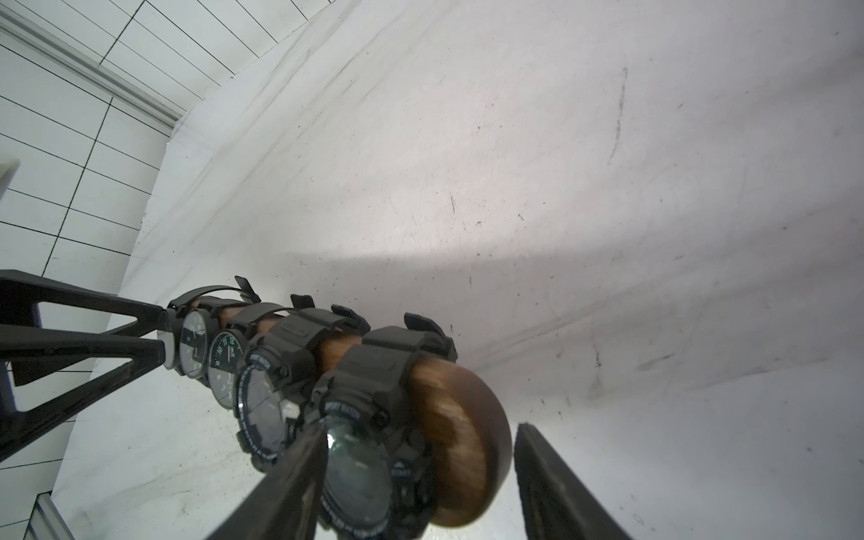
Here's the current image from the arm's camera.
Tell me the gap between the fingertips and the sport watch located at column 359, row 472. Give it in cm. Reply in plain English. The gap between the jaw tips and the sport watch located at column 359, row 472 is about 2.2cm.
